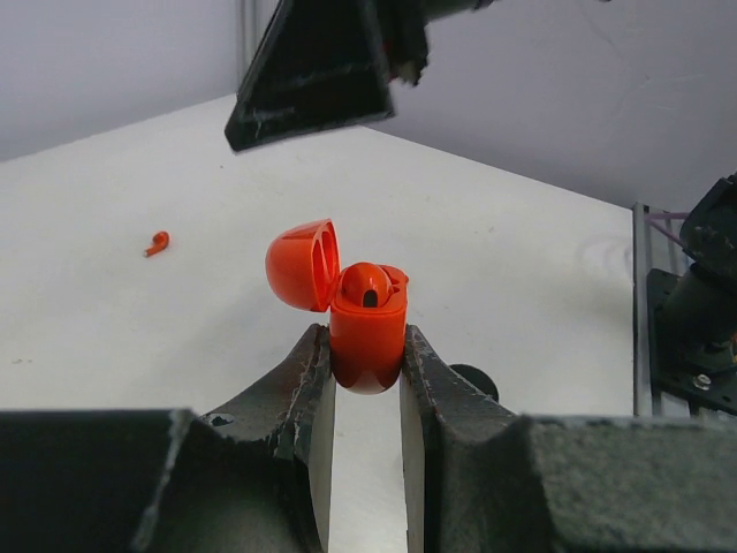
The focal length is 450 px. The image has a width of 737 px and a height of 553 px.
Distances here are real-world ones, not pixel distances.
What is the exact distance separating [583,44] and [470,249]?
361mm

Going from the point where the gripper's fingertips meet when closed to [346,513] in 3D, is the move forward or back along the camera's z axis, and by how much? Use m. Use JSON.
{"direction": "forward", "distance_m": 0.113}

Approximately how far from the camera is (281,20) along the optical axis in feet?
0.598

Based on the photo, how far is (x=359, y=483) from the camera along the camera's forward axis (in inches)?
10.94

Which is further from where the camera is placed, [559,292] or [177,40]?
[177,40]

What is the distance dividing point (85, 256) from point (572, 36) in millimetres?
662

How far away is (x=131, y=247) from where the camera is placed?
0.430 m

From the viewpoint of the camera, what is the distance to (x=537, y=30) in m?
0.633

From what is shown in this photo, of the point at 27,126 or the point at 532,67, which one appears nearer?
the point at 27,126

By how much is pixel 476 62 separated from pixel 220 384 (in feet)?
2.005

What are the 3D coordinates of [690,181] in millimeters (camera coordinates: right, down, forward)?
(466, -144, 647)

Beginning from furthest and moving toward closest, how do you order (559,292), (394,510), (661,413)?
(559,292) > (661,413) > (394,510)

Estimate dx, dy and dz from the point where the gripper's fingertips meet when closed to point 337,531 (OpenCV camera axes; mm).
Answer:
(-18, 124, 104)

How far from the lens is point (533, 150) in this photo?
2.344 ft

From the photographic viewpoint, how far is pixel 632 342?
0.423 metres

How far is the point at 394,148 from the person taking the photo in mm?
719

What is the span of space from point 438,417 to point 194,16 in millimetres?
829

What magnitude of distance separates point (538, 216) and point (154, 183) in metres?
0.484

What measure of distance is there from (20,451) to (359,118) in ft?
0.634

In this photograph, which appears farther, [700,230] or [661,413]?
[700,230]

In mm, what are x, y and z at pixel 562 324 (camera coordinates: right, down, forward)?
(185, 41, 429)

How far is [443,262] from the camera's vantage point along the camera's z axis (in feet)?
1.589

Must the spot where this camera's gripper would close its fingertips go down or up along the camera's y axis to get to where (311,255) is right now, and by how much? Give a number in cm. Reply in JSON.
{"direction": "up", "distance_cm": 2.5}

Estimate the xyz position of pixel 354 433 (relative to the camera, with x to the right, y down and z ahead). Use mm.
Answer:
(-10, 103, 305)

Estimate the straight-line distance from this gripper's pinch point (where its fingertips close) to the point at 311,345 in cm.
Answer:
3.2

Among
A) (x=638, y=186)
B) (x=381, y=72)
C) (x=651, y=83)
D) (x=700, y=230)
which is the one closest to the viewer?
(x=381, y=72)

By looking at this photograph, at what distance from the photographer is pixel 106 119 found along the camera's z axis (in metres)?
0.640
